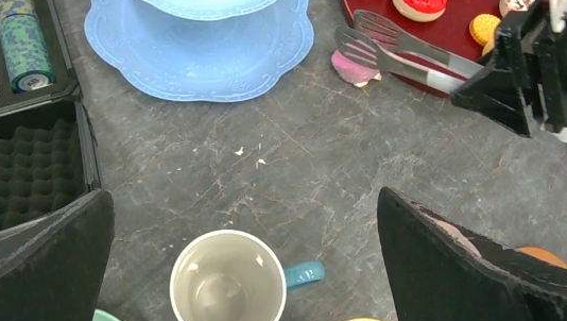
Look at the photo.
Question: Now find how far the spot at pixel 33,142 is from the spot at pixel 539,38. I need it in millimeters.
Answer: 395 millimeters

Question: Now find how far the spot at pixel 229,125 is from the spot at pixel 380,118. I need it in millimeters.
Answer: 171 millimeters

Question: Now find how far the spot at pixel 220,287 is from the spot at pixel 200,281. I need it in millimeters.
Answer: 19 millimeters

